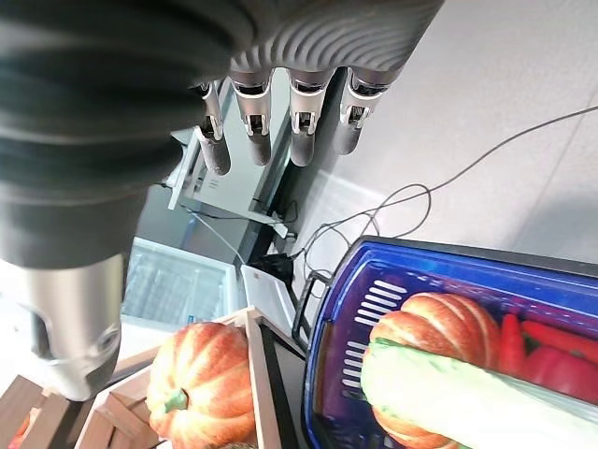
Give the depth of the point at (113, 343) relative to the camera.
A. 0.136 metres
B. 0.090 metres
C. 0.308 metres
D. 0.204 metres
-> B
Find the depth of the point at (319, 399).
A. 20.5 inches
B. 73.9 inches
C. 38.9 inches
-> A
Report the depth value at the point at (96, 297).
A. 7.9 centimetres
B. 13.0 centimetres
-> A
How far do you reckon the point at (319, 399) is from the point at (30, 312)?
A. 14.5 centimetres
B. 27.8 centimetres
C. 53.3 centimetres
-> C
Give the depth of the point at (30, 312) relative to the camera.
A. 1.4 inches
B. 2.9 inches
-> B
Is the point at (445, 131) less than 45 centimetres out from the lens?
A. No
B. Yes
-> A
